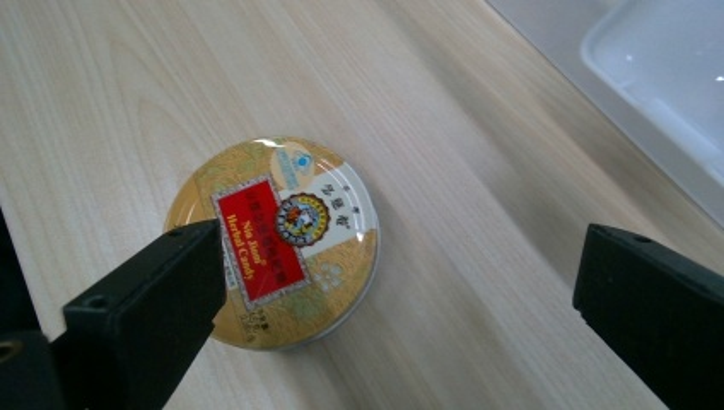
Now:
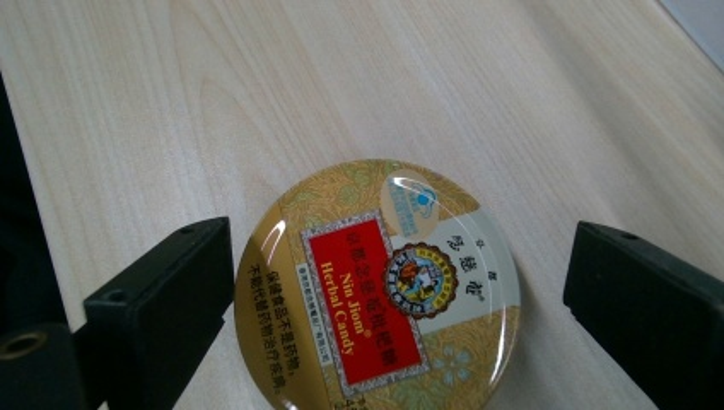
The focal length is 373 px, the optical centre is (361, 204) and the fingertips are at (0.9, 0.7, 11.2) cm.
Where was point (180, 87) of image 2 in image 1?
[121, 108]
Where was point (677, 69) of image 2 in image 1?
[510, 55]
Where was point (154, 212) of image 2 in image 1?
[103, 206]
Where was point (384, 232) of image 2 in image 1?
[274, 188]
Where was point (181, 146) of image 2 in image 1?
[124, 152]
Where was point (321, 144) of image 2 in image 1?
[237, 138]
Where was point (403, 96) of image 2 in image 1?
[302, 96]
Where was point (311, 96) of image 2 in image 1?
[228, 103]
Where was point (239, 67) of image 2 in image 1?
[169, 87]
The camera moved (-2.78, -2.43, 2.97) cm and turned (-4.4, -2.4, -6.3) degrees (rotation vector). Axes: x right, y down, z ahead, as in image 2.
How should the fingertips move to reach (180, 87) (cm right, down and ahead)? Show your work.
Match in image 1: (121, 108)
Lens distortion: small
With the camera's turn undone = (121, 108) rotated by (4.4, 2.4, 6.3) degrees = (150, 54)
Shift in y = 54 − 87 = -33 px
Pixels from centre = 54 − 204 = -150 px
Depth = (focal length × move down − pixels from centre × move ahead) / shift = (373 × (-2.43) − (-150) × 2.97) / (-33) = (-906.39 − (-445.5)) / (-33) = -460.89 / (-33) = 14.0 cm
Right of the camera = (x − centre x) × depth / focal length = (180 − 361) × 14.0 / 373 = -6.8 cm
Down from the camera = (y − centre y) × depth / focal length = (87 − 204) × 14.0 / 373 = -4.4 cm
From the fingertips = (right, down, depth) − fingertips = (-6.8, -4.4, 14.0) − (0.9, 0.7, 11.2) = (-7.7, -5.1, 2.8) cm
Between the fingers? no
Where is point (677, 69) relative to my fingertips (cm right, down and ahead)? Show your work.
Match in image 1: (510, 55)
Lens distortion: small
With the camera's turn undone = (510, 55) rotated by (4.4, 2.4, 6.3) degrees = (552, 37)
Shift in x = 552 − 677 = -125 px
Pixels from centre = 552 − 361 = 191 px
Depth = (focal length × move right − pixels from centre × move ahead) / shift = (373 × (-2.78) − 191 × 2.97) / (-125) = (-1036.94 − 567.27) / (-125) = -1604.21 / (-125) = 12.8 cm
Right of the camera = (x − centre x) × depth / focal length = (677 − 361) × 12.8 / 373 = 10.8 cm
Down from the camera = (y − centre y) × depth / focal length = (69 − 204) × 12.8 / 373 = -4.6 cm
From the fingertips = (right, down, depth) − fingertips = (10.8, -4.6, 12.8) − (0.9, 0.7, 11.2) = (9.9, -5.3, 1.6) cm
Between the fingers? no
